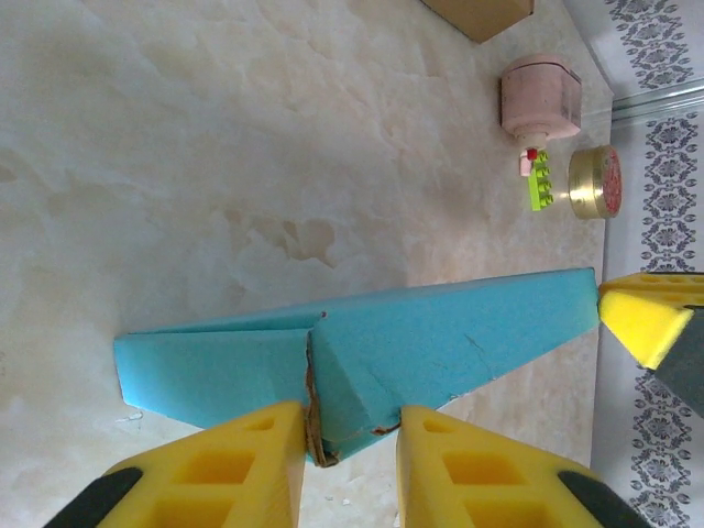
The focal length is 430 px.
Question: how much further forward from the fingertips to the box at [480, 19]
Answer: 34.7 centimeters.

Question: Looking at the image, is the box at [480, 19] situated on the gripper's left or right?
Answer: Right.

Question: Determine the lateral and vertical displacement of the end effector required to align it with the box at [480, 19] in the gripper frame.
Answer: Right by 11.0 centimeters and up by 10.1 centimeters.

